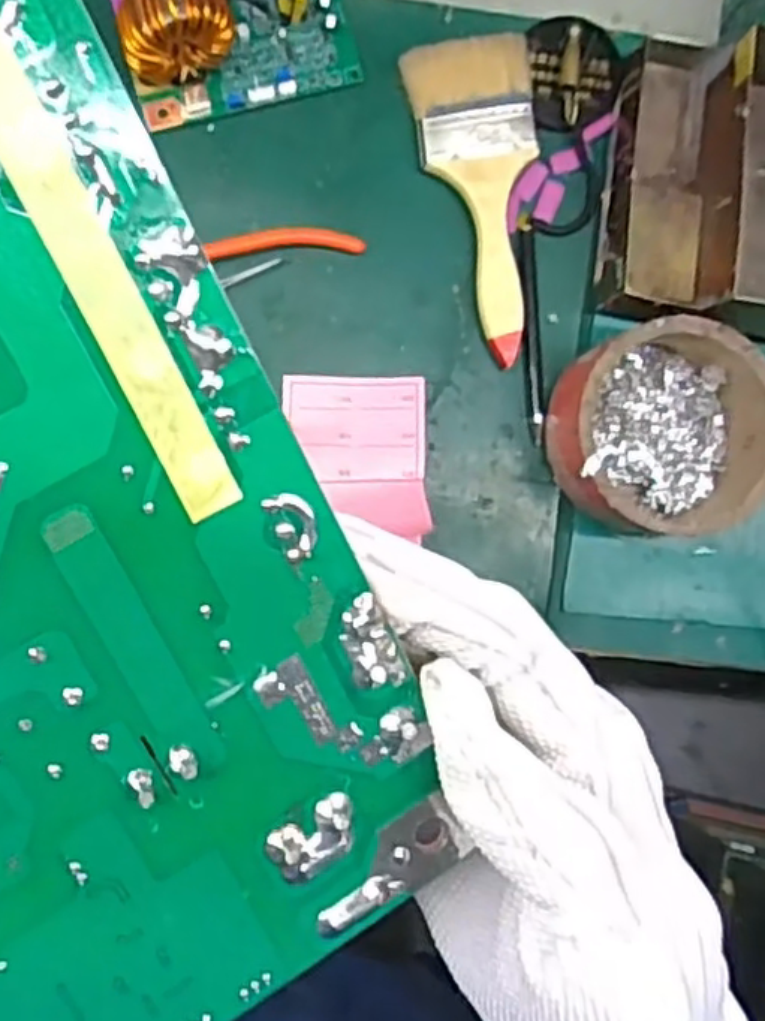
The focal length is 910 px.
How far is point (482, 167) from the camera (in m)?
0.547
